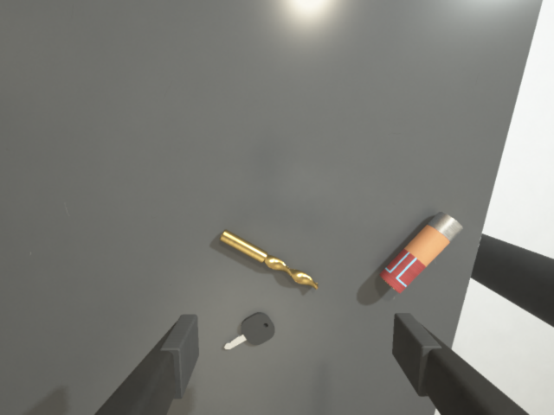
Along the approach axis only, how far from the fingertips to the key?
Roughly 0.110m
the drill bit relative to the jaws, all three axes please
Left 0.017m, up 0.003m, forward 0.103m
My fingers vs the battery: how far apart, left to right?
Right 0.103m
What is the two-direction offset between the gripper axis and the point at column 99, row 192?
Left 0.146m, up 0.055m
Which way and how far, on each of its three axes, should the hand travel to reach the point at column 159, row 82?
Left 0.094m, up 0.137m, forward 0.107m
